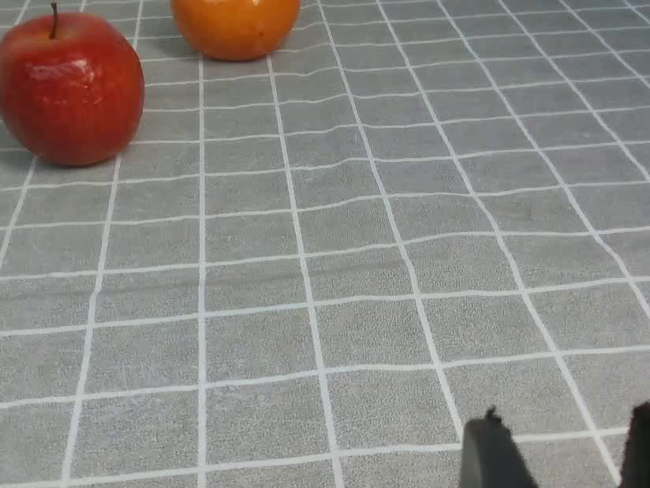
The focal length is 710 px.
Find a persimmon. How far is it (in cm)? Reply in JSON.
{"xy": [234, 30], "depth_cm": 48.0}
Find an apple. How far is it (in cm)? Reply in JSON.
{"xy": [66, 65], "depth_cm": 36.8}
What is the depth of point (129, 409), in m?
0.281
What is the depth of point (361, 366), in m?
0.292
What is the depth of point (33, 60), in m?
0.366
